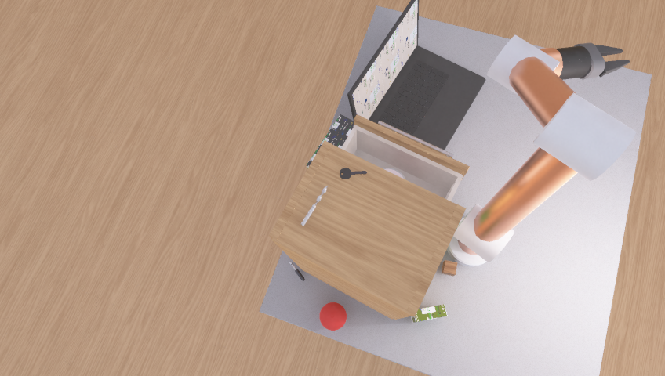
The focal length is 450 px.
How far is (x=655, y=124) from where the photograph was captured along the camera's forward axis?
2278 mm

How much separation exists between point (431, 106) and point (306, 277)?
62.1 cm

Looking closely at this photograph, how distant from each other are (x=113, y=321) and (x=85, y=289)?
0.222 meters

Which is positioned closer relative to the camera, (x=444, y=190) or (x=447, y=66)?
(x=444, y=190)

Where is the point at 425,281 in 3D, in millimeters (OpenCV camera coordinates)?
(157, 159, 757)

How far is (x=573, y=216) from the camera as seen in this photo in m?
1.226

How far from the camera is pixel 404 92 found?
53.32 inches

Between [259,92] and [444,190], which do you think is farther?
[259,92]

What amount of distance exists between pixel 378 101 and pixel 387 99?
0.040 metres

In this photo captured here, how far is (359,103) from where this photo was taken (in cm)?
120.2

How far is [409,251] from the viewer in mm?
774

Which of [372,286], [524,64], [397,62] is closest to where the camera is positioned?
[372,286]

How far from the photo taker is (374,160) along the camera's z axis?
97.9cm

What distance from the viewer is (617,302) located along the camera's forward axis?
6.682ft

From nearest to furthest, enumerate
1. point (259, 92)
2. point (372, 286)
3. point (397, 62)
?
point (372, 286), point (397, 62), point (259, 92)

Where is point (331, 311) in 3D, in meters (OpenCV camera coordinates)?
(-0.003, 0.311, 1.128)

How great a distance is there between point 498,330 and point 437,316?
190 mm

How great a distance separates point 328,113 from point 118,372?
1627 millimetres

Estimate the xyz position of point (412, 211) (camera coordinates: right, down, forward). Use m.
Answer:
(0.143, 0.041, 0.795)

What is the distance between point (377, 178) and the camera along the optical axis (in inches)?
32.17

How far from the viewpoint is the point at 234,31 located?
259.7cm

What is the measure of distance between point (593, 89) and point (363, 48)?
27.59 inches
